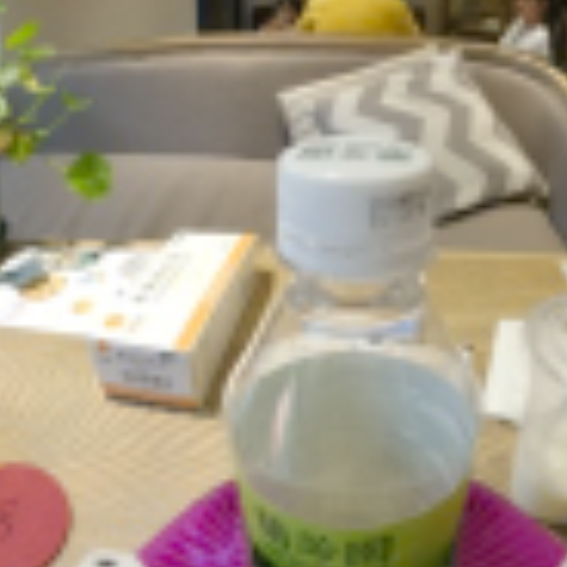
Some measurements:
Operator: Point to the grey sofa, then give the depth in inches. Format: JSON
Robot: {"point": [249, 126], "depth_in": 56}
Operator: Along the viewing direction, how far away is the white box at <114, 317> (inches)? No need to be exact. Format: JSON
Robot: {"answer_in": 14}
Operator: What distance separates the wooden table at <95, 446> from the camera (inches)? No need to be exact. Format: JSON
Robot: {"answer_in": 13}
